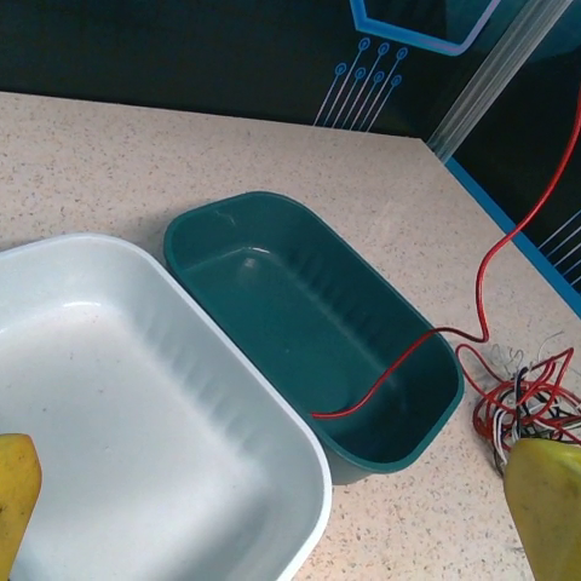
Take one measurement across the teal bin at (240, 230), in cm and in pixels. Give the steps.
True size: about 24.5 cm
Edge pixels: (224, 199), (422, 452)
Size in pixels = sqrt((422 - 224)^2 + (452 - 199)^2) = 321 px
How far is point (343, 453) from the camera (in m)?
0.282
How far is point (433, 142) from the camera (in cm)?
83.9
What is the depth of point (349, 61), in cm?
64.6
